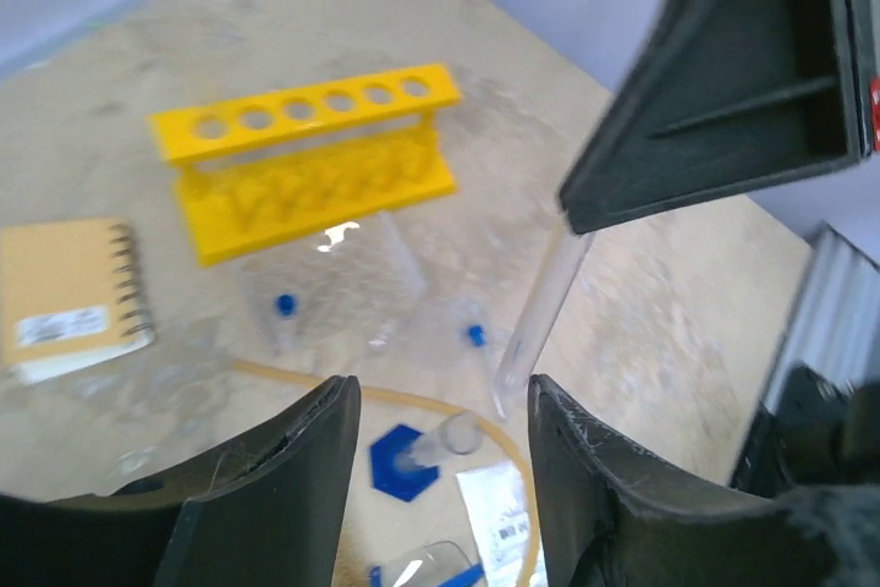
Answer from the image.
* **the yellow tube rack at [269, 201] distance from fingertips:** 34.7 cm
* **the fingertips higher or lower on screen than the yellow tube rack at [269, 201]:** lower
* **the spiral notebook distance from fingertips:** 34.3 cm
